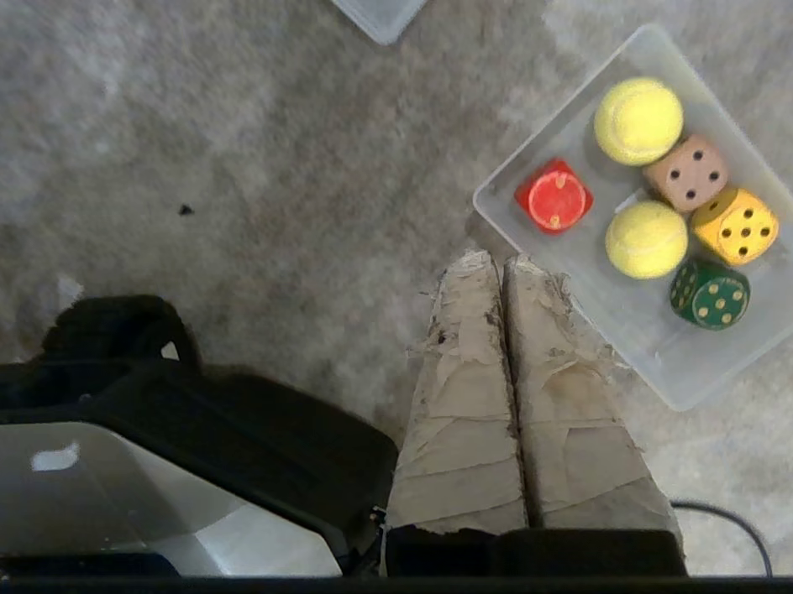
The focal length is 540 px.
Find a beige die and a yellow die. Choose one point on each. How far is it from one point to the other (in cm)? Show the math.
Beige die: at (686, 172), depth ≈ 41.6 cm
Yellow die: at (734, 225), depth ≈ 42.9 cm
Gap across the image ≈ 5.9 cm
Depth gap = 42.9 − 41.6 = 1.3 cm
Distance = √(gap across the image² + depth gap²) = √(5.9² + 1.3²) = 6.0 cm
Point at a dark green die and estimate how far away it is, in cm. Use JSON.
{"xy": [708, 293], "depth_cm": 45.0}
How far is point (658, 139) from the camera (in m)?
0.404
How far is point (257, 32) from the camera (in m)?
0.447
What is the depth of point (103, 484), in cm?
30.4
